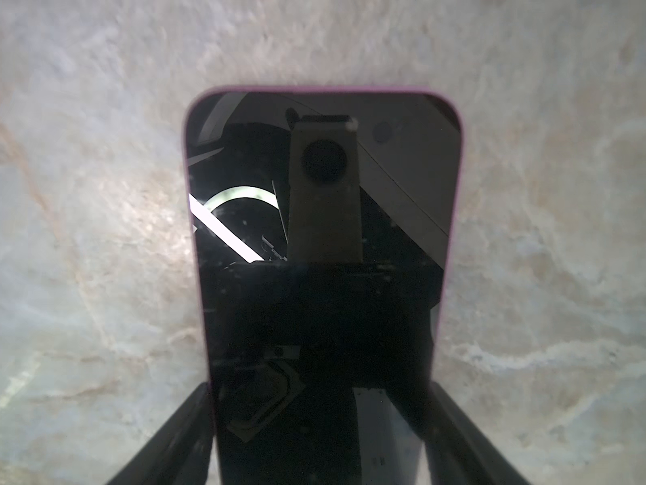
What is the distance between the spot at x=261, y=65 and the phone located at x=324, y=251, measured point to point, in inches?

~2 inches

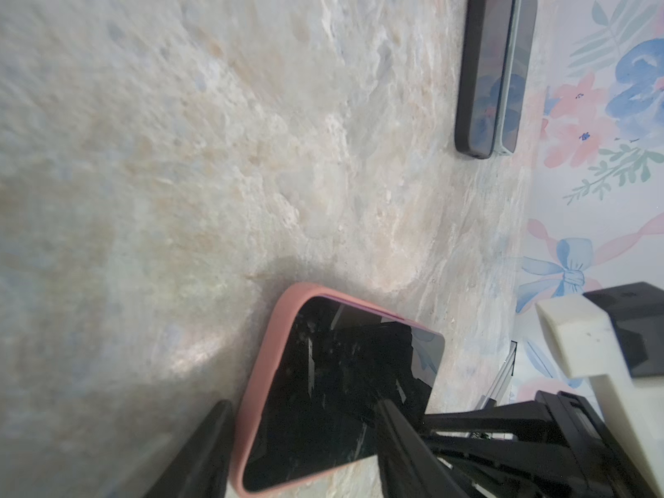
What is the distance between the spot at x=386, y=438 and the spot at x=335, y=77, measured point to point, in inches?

~5 inches

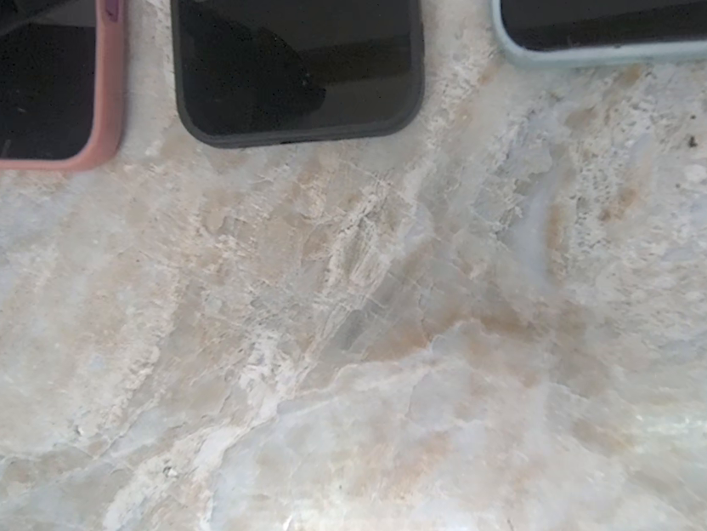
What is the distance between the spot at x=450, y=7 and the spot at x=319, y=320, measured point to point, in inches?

~4 inches

